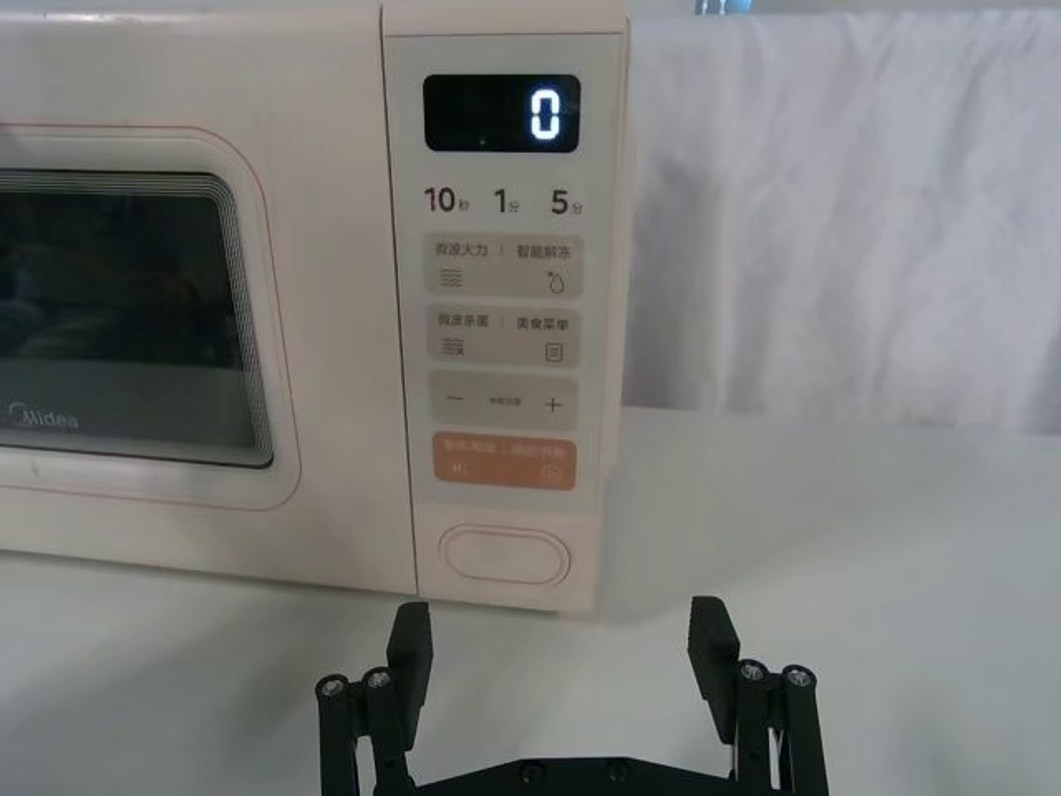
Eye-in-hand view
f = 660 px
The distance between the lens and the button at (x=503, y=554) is 0.28 metres.
